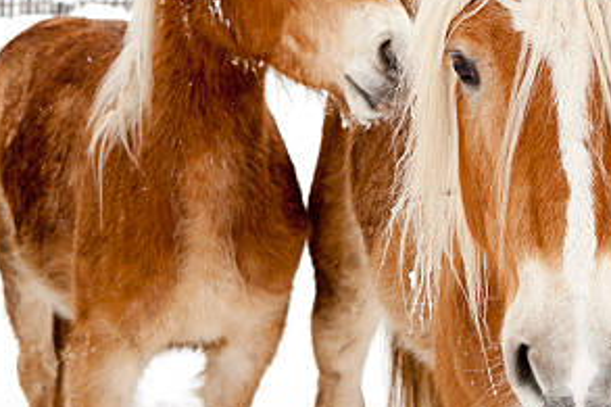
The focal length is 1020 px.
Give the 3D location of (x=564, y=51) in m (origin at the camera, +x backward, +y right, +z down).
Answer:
(-1.92, 0.48, -0.29)

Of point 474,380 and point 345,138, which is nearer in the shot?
point 474,380

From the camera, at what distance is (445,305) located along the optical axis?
9.19ft

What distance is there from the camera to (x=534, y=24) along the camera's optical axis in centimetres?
197

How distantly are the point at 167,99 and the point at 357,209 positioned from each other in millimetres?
915

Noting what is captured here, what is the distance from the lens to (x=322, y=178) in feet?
14.5

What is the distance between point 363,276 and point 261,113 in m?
0.87

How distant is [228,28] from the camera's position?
358cm

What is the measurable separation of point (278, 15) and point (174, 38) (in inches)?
20.0

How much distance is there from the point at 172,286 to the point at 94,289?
0.30m

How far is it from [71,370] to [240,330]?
2.12ft

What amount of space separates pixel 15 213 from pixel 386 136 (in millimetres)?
1944

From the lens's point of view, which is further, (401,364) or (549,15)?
(401,364)

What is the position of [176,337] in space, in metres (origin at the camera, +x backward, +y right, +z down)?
(-3.76, -0.48, 0.49)

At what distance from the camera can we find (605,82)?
1.91m

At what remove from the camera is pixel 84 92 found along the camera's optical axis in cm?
442

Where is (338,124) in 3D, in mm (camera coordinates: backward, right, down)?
(-4309, 140, -337)

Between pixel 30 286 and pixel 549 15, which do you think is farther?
pixel 30 286

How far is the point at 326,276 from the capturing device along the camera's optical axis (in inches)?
173

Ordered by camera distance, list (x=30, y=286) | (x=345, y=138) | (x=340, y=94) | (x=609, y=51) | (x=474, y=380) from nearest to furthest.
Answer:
1. (x=609, y=51)
2. (x=474, y=380)
3. (x=340, y=94)
4. (x=345, y=138)
5. (x=30, y=286)

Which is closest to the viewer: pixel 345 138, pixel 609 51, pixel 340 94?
pixel 609 51

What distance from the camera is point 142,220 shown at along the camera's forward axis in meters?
3.65

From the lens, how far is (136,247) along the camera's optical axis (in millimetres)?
3642
